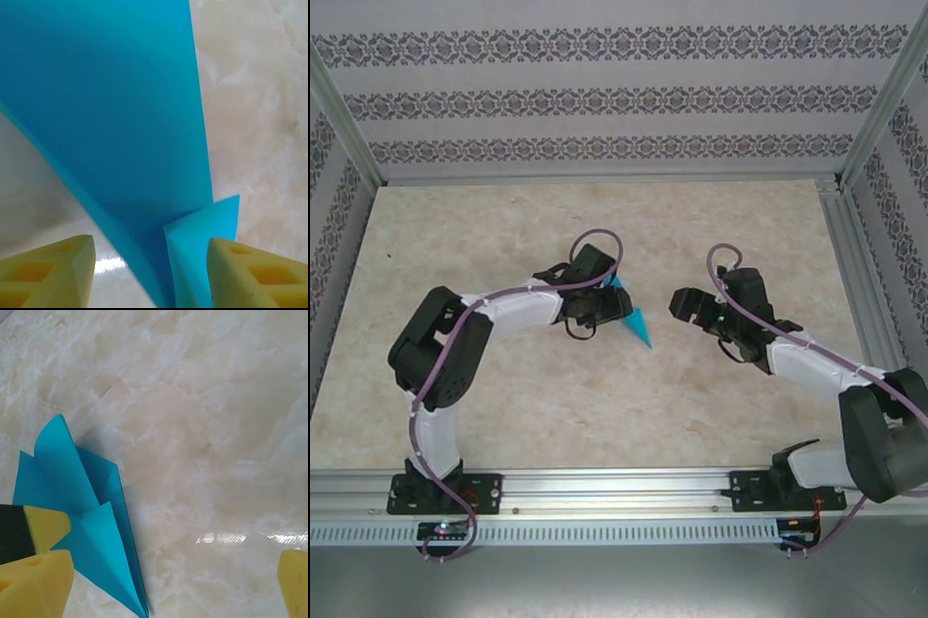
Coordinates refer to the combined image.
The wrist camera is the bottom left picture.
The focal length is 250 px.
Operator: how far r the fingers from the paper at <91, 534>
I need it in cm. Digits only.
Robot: 13.3
